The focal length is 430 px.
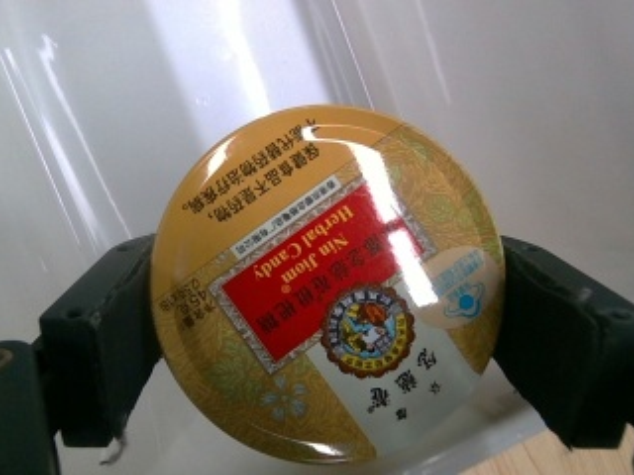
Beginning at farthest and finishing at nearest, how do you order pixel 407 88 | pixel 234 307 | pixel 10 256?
pixel 407 88 > pixel 10 256 > pixel 234 307

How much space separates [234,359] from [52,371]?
28mm

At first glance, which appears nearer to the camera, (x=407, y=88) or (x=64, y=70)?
(x=64, y=70)

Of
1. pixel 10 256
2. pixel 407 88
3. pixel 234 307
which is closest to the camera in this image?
pixel 234 307

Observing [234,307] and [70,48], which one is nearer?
[234,307]

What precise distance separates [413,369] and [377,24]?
185 millimetres

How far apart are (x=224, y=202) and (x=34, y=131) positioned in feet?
0.512

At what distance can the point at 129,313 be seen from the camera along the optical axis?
0.234ft

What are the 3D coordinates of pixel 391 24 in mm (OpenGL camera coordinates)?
(36, 104, -212)

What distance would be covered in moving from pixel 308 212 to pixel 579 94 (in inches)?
8.95

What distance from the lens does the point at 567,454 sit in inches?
9.55

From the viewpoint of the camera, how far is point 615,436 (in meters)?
0.071

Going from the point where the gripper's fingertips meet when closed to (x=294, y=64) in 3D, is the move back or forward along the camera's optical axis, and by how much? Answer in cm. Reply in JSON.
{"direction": "forward", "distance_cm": 9.0}

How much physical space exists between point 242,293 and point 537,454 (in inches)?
9.34

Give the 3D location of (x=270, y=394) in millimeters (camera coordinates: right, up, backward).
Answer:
(-8, -27, -75)

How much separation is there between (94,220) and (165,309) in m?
0.134

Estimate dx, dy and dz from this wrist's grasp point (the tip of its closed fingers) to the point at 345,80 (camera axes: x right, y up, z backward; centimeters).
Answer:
(1.3, 8.2, -9.5)

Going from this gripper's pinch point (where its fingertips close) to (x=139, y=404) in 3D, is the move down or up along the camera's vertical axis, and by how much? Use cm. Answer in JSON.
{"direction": "down", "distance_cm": 7.0}

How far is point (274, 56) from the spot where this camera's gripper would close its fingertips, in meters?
0.128

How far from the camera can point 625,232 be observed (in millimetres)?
247

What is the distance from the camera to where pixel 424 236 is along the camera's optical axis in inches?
2.95

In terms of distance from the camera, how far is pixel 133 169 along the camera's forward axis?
187 mm

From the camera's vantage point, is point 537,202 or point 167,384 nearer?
point 167,384

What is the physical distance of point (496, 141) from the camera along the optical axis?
0.747 feet

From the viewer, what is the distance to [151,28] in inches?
7.37

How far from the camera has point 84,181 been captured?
0.182 m

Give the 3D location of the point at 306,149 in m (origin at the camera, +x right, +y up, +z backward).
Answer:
(-0.002, 0.015, -0.071)
